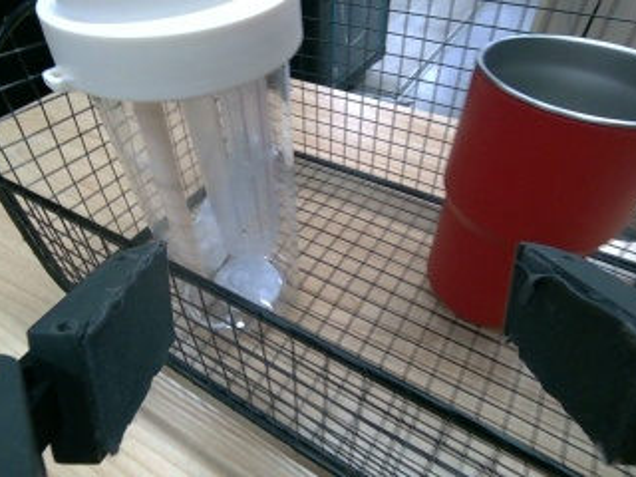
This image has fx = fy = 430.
The distance from the camera to the cup @ <549, 179> comes out to 16.4 centimeters.
The distance from the camera to the bottle @ <189, 150> comes out to 14.5 centimeters.
The distance from the camera to the basket wall @ <360, 362> comes out to 12.7 centimeters.
The distance from the camera to the spot at <366, 318> comes out to 25.5 centimeters.
The distance from the camera to the spot at <203, 249> comes out to 17.6 centimeters.
The distance from the camera to the spot at <557, 237> comes out to 18.1 centimeters.
